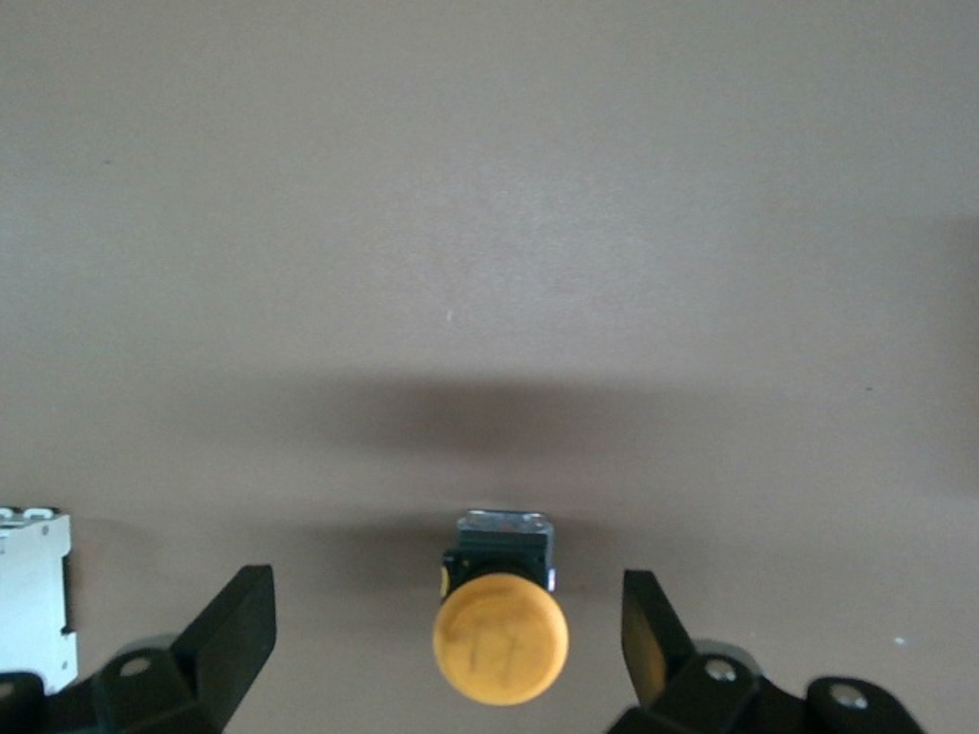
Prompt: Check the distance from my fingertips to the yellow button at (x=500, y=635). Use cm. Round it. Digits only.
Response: 2

